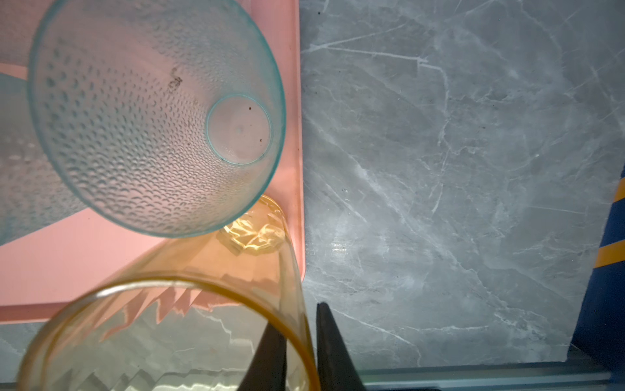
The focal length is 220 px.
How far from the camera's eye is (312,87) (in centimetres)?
18.4

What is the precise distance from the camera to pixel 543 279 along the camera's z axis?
23.6cm

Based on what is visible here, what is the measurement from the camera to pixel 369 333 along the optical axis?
235 millimetres

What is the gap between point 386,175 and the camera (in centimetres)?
20.3

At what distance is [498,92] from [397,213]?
133 mm

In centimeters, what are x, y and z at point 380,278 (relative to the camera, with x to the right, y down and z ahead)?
(7.6, 8.3, 22.3)

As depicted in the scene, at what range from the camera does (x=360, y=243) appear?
8.43 inches

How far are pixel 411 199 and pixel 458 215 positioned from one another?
52mm

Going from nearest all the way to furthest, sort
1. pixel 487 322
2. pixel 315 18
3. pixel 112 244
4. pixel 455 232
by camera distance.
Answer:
pixel 315 18 < pixel 112 244 < pixel 455 232 < pixel 487 322

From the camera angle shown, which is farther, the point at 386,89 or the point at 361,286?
the point at 361,286

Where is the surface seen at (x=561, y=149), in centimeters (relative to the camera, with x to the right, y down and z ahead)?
(24.5, -3.7, 20.9)

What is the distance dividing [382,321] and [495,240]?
0.139 m

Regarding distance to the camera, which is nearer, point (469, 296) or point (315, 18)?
point (315, 18)

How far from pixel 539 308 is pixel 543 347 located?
0.169 feet

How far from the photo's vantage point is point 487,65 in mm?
190

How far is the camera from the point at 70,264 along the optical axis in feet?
0.641

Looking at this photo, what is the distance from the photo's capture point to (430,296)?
231mm
